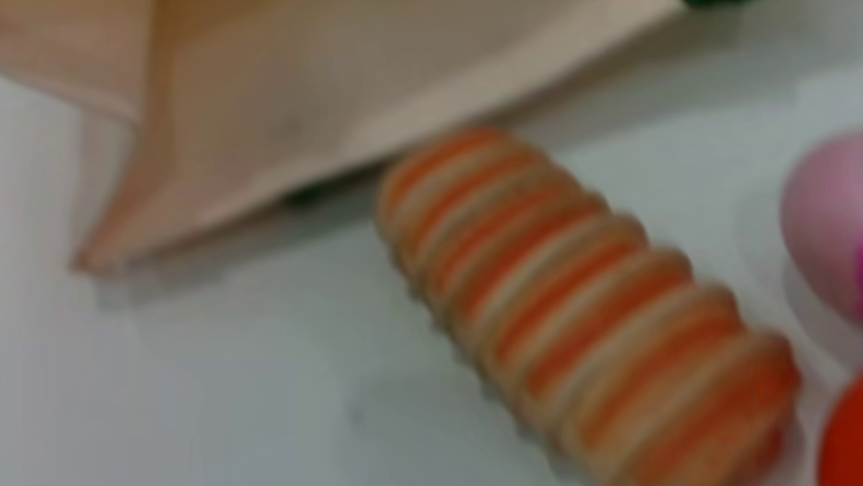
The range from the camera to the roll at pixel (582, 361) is 23.0 cm.
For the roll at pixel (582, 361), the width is 6.1 cm.
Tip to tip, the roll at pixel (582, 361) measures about 14.3 cm.
